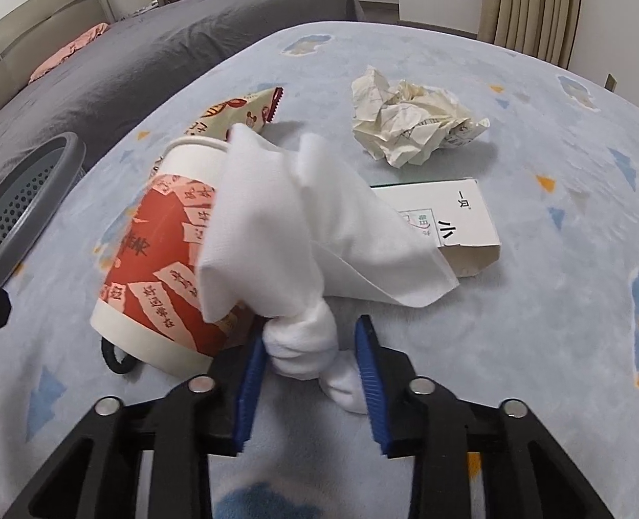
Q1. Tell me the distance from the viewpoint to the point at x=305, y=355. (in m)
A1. 0.100m

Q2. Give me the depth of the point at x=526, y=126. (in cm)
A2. 19.8cm

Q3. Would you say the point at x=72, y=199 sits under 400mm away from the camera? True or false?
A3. True

